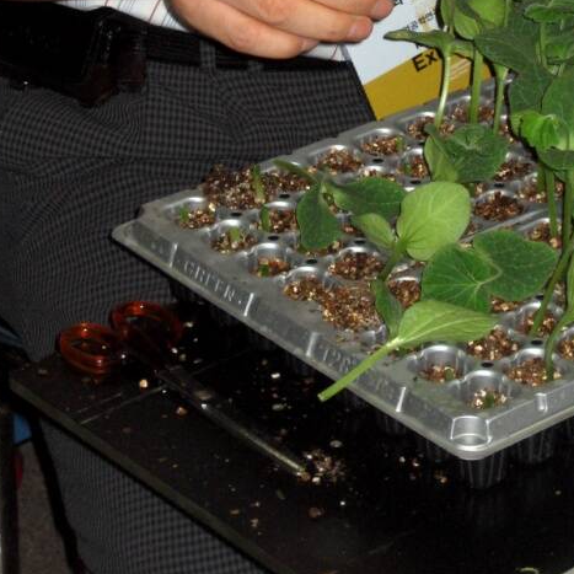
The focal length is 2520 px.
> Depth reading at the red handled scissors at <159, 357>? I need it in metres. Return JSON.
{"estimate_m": 1.42}
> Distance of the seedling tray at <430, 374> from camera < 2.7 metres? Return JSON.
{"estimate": true}
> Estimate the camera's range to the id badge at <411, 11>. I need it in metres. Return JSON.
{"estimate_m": 1.72}
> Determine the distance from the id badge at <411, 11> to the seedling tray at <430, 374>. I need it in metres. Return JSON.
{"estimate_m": 0.40}
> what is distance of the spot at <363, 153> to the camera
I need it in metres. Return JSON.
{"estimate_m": 1.55}
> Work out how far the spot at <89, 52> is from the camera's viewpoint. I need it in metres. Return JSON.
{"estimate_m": 1.73}
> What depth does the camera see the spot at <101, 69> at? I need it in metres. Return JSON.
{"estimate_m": 1.73}
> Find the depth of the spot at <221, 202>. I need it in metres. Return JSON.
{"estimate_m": 1.50}
